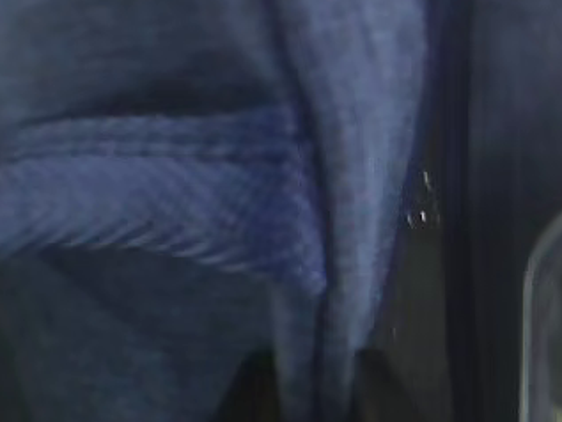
Query: Point <362, 399>: less than 23 cm from camera?
1. No 2. Yes
Result: 2
Query: Tell me how far it is between point <348, 389> and point <234, 385>.
Result: 1.4 cm
Query: Give me the depth of point <238, 406>.
1. 17.2 cm 2. 10.0 cm
Result: 2
Query: Estimate the distance from the camera to point <348, 389>.
1. 15.8 cm 2. 4.4 cm 3. 10.3 cm 4. 6.7 cm
Result: 3
Query: How much distance separates the camera from point <286, 410>?
1. 9.9 cm 2. 5.1 cm
Result: 1
Query: how far away is point <362, 399> from point <238, 406>
Result: 1.4 cm
